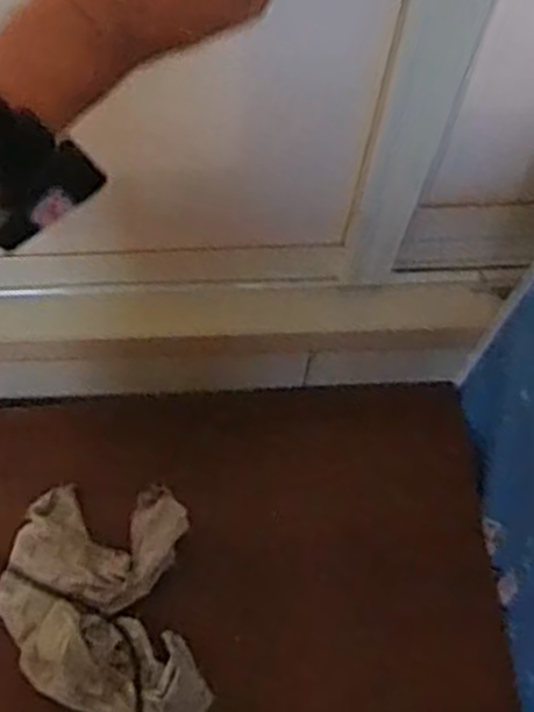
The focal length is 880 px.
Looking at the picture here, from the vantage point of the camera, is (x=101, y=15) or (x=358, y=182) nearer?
(x=101, y=15)

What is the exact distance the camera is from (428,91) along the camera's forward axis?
1.838 ft

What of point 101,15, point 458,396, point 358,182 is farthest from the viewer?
point 458,396

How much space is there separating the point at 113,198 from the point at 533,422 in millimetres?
390

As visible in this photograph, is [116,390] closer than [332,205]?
No

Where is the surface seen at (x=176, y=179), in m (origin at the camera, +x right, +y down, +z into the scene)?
(-0.074, -0.144, 0.701)

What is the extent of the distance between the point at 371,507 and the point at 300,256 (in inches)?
11.35

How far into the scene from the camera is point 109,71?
42.2 cm

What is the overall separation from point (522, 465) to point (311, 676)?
325 mm

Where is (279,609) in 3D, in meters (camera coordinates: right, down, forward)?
(0.011, 0.258, 0.952)

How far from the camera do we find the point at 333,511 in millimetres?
940

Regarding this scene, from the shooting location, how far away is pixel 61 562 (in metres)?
0.85

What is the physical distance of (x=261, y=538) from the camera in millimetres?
961

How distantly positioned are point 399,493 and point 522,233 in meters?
0.29

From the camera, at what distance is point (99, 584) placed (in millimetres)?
844

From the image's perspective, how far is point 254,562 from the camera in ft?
3.15

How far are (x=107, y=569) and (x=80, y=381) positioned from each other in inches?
7.30

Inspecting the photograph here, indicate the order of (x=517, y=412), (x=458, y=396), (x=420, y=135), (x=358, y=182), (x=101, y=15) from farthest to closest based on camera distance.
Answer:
1. (x=458, y=396)
2. (x=517, y=412)
3. (x=358, y=182)
4. (x=420, y=135)
5. (x=101, y=15)

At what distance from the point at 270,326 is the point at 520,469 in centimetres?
26.8

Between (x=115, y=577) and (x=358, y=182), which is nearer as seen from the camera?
(x=358, y=182)

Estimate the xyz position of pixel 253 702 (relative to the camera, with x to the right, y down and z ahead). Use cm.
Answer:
(-1.7, 35.3, 96.0)

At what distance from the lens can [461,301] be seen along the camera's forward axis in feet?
2.83

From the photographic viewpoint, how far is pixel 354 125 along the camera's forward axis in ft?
2.14
